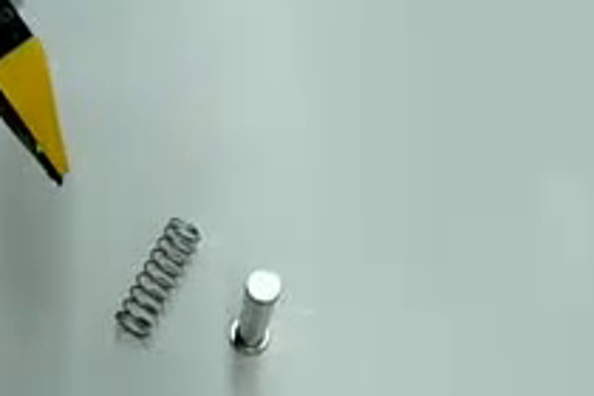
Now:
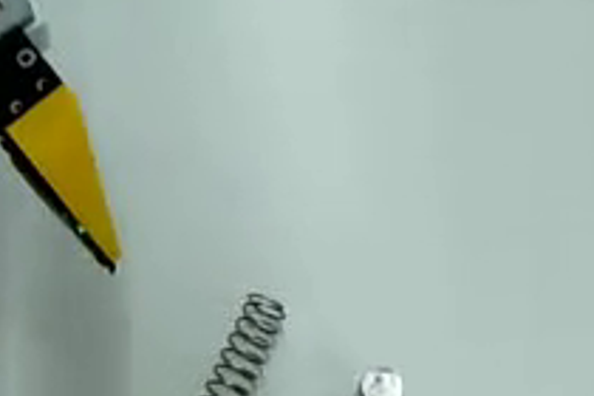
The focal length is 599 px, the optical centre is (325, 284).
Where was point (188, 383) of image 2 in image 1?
[115, 286]
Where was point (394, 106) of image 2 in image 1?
[311, 70]
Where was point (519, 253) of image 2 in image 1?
[407, 199]
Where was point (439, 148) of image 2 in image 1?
[346, 108]
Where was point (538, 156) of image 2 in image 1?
[435, 120]
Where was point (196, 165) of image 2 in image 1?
[137, 111]
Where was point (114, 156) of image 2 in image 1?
[68, 101]
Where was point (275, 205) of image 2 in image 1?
[200, 147]
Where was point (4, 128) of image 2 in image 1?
out of view
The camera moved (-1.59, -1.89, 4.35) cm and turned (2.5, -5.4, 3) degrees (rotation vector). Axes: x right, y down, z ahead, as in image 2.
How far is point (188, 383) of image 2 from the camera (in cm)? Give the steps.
Same point in image 1: (115, 286)
Lens distortion: too large to triangulate
Depth by eye ≈ 20.6 cm
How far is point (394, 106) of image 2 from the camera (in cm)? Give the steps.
Same point in image 1: (311, 70)
Lens distortion: too large to triangulate
Depth by eye ≈ 27.2 cm
